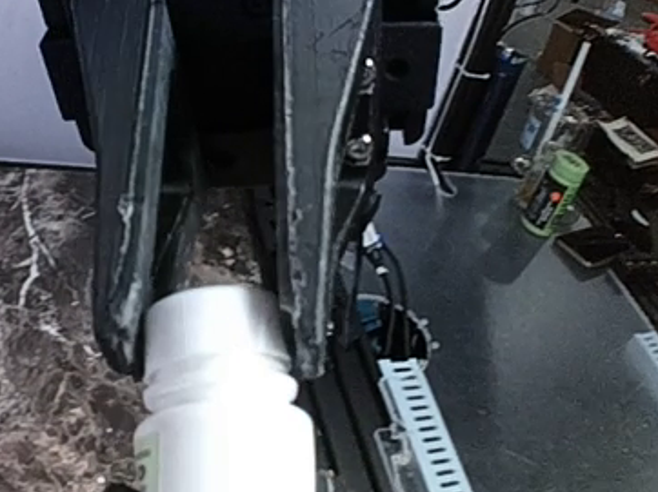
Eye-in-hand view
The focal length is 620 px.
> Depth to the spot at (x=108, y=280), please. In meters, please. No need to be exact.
0.09 m
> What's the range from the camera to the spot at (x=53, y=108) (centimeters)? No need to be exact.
65 cm
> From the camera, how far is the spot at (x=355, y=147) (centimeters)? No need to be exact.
15 cm
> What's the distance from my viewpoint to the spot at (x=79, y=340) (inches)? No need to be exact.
19 in
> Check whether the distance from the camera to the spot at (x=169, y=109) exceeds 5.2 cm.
yes
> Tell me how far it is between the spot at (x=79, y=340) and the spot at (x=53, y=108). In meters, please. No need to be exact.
0.31 m
